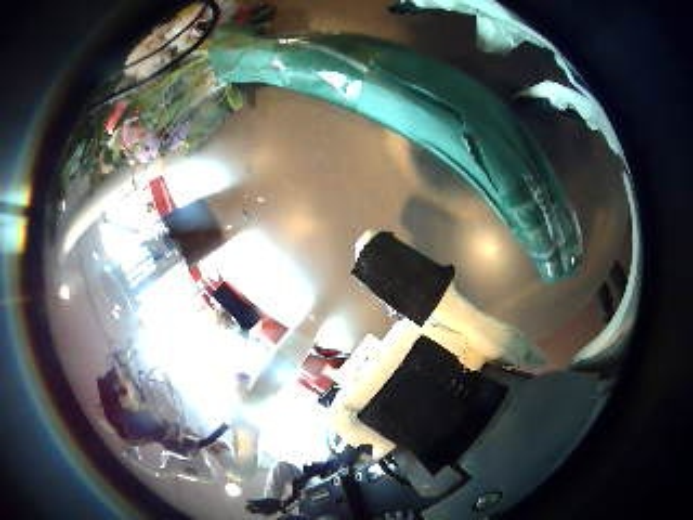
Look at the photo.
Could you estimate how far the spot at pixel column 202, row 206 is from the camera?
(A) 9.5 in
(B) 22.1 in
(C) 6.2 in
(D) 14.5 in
(A) 9.5 in

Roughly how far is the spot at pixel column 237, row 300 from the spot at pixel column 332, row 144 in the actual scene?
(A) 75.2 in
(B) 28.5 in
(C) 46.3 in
(C) 46.3 in

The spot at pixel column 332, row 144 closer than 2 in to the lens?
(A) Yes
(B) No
(B) No

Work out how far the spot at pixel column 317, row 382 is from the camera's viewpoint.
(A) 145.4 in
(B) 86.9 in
(B) 86.9 in

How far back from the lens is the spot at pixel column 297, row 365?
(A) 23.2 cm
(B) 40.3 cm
(B) 40.3 cm

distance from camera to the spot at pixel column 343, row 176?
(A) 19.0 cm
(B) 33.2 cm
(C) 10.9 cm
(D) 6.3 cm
(C) 10.9 cm

